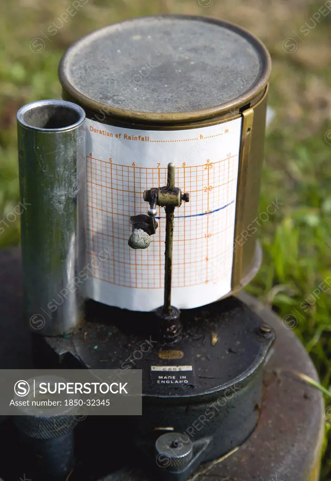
Distance, the metal collecting tube at (x=52, y=213) to the brass drum rim at (x=172, y=116), in inches?
2.8in
How far does the graph paper chart lie from the point of view of this shot, in inches?
17.7in
What is the true 3D distance from the cylindrical metal drum at (x=184, y=128) to the graph paper chart at (x=191, y=220), in inches?
1.8in
Not the pixel distance, the real one: how far is point (x=242, y=131) from the dark metal drum lid at (x=165, y=65), in inches?
2.0in
Camera-to-metal collecting tube range, in inches?
17.3in
